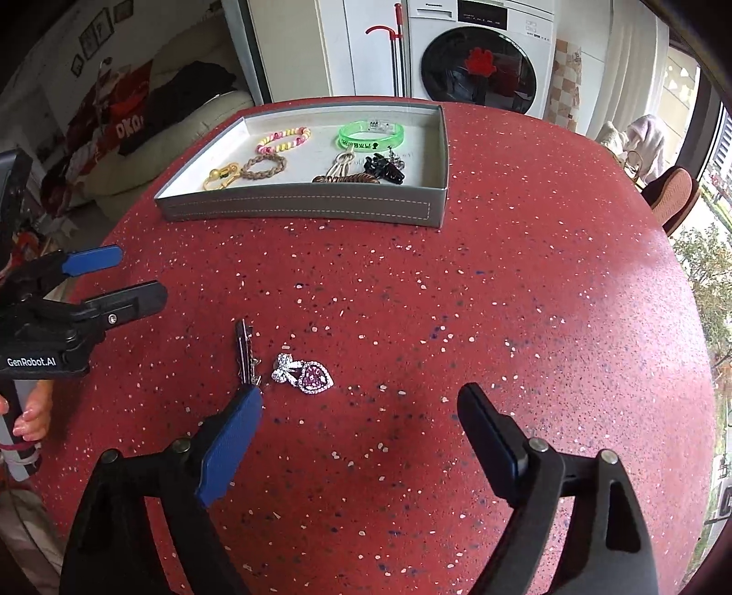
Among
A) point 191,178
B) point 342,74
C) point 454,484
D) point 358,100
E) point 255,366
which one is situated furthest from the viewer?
point 342,74

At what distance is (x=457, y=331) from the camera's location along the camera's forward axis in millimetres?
159

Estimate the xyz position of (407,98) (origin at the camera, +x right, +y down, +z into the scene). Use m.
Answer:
(0.086, -0.376, 0.384)

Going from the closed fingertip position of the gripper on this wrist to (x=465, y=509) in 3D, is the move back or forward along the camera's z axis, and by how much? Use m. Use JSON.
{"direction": "back", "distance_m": 0.022}

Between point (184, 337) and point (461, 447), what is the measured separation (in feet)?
0.635

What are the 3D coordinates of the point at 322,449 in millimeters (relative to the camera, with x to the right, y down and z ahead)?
(-18, 70, 133)

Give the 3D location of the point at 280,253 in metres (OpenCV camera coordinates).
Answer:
(-0.059, -0.045, 0.206)

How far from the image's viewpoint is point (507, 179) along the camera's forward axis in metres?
0.235

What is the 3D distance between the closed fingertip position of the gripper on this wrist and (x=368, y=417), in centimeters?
2.1

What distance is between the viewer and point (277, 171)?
26.1cm

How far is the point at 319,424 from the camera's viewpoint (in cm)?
14.0

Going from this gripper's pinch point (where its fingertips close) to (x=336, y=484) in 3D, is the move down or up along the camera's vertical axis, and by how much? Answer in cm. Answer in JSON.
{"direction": "down", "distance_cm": 4.9}

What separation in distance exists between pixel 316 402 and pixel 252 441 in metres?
0.044

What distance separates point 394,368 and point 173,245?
0.798 feet

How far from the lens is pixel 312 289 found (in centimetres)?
18.5

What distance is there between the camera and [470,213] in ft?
0.689

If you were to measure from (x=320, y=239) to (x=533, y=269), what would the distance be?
16.2 cm

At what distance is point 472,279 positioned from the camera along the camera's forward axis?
177 mm

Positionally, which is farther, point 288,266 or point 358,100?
point 358,100

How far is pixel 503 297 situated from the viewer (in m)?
0.167

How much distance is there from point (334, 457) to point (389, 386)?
0.157 feet

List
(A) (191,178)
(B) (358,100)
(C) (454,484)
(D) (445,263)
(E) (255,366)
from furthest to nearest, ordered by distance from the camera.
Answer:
(B) (358,100) > (A) (191,178) > (D) (445,263) > (E) (255,366) > (C) (454,484)

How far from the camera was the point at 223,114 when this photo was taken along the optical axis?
2.482 ft

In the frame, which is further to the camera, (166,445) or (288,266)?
(288,266)

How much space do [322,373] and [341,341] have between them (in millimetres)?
23

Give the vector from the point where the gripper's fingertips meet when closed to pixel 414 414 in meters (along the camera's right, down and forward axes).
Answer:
(0.028, 0.016, 0.008)

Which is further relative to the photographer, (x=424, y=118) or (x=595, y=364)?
(x=424, y=118)
